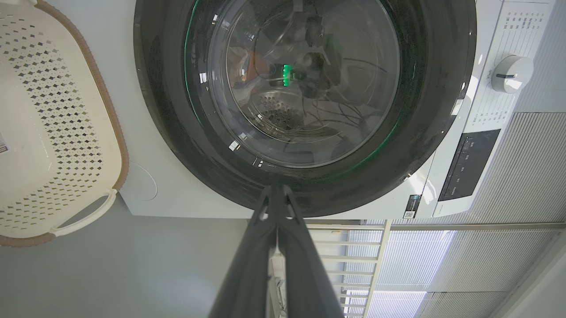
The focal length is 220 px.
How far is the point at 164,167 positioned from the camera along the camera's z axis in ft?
1.34

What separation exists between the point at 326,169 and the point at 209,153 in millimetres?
189

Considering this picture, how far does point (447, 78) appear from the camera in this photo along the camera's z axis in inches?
10.15

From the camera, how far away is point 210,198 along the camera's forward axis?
0.44m

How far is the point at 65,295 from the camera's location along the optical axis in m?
0.35

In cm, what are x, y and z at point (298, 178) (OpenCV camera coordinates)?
(2.8, 4.1, 35.8)

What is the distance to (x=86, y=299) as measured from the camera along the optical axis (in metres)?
0.39

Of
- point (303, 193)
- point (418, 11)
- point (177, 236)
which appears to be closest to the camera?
point (418, 11)

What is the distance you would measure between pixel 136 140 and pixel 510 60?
1.923ft

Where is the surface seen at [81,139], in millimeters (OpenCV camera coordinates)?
(-334, -24, 347)

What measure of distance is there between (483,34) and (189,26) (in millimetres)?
365

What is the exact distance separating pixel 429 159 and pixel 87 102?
555 mm

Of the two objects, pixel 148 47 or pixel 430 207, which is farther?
pixel 430 207

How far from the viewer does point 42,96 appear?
316 mm

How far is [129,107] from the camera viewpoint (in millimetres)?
355

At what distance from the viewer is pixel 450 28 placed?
0.23m

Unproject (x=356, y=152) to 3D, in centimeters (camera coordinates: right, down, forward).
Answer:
(11.8, -0.2, 33.6)

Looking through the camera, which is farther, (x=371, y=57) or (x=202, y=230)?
(x=202, y=230)

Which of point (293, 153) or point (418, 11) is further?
point (293, 153)

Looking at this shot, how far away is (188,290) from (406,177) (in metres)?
0.80

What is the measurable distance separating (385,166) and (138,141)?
16.71 inches

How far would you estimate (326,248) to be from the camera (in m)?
1.54

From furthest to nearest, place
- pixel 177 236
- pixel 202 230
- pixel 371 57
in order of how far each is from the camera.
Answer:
1. pixel 202 230
2. pixel 177 236
3. pixel 371 57
